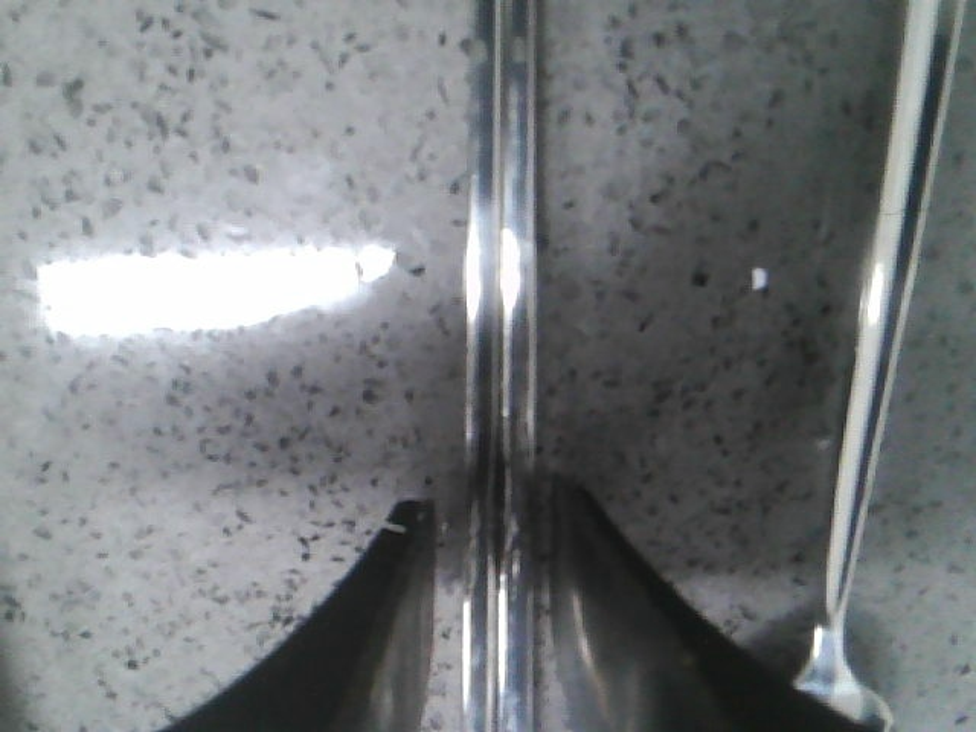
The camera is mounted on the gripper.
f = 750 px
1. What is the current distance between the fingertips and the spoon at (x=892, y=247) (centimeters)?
approximately 7.6 cm
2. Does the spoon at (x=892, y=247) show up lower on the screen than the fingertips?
no
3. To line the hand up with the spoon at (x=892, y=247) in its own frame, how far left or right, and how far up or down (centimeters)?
right 5.9 cm / up 4.5 cm
